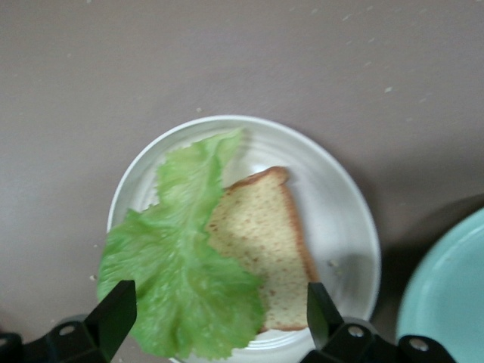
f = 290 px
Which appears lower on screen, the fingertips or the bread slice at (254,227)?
The fingertips are lower in the image.
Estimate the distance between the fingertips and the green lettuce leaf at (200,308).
The gap is 25 millimeters.
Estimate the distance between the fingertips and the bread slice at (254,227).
The gap is 53 millimeters.
